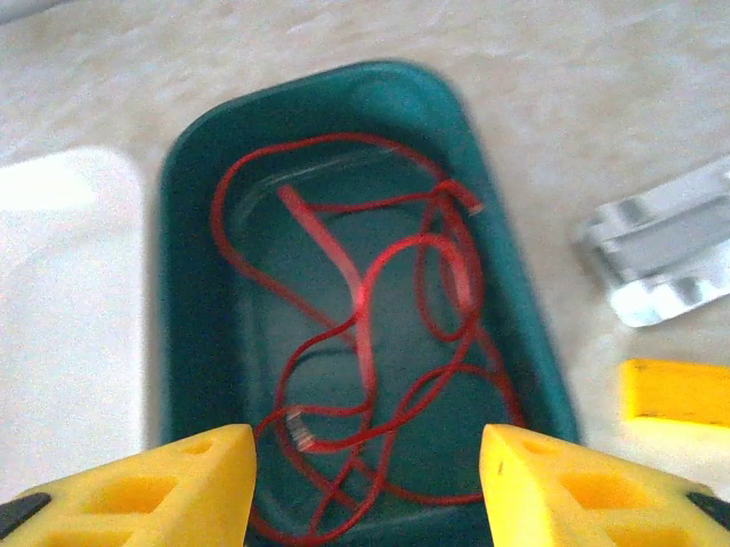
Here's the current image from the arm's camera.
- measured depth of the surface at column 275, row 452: 23.5 cm
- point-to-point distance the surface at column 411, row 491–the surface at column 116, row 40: 42.8 cm
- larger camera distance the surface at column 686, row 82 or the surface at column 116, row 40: The surface at column 116, row 40
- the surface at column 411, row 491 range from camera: 21.7 cm
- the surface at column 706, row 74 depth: 27.7 cm
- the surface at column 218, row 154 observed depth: 25.9 cm
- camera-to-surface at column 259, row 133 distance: 26.3 cm
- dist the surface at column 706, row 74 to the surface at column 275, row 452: 34.2 cm
